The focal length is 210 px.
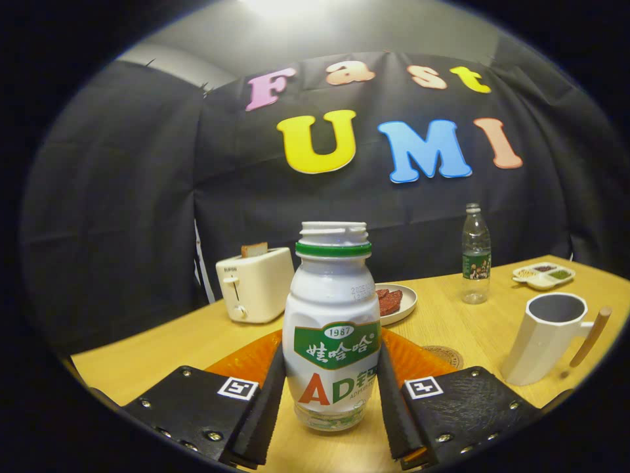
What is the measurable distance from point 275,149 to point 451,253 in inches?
34.02

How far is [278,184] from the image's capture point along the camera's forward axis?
2.791 ft

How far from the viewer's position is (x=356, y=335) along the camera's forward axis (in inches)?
3.63

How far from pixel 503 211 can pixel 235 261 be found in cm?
96.2

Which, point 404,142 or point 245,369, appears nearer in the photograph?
point 245,369

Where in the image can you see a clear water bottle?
[476, 255]

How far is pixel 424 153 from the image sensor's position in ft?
2.32

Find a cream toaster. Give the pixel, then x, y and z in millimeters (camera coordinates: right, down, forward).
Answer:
(255, 284), at (-118, 105, 402)

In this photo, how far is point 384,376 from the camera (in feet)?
0.27

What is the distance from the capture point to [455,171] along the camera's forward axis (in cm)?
67.7

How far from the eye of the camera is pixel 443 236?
703 millimetres

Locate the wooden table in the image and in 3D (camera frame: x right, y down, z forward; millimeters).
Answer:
(184, 341), at (-275, 239, 330)

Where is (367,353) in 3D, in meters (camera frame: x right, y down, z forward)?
(0.026, 0.070, 0.095)

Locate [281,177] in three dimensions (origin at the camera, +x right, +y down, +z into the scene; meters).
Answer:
(-0.142, -0.275, 0.847)

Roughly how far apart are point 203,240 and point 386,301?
2.945 feet

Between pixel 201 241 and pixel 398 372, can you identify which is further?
pixel 201 241

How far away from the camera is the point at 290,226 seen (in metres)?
0.85

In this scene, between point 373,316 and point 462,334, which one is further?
point 462,334

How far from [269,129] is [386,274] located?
0.87m

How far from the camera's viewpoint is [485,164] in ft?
2.08
